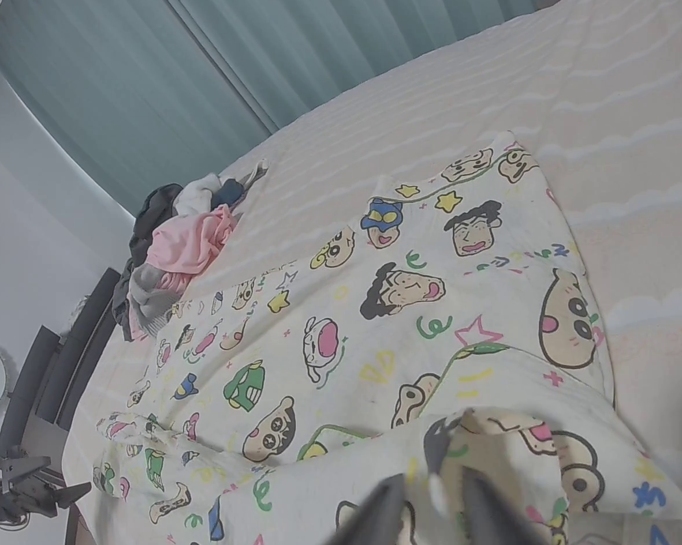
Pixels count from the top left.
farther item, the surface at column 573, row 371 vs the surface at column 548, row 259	the surface at column 548, row 259
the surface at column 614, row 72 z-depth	20 centimetres
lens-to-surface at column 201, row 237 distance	57 centimetres
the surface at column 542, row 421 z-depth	8 centimetres
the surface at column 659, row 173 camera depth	12 centimetres
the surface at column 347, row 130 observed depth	62 centimetres
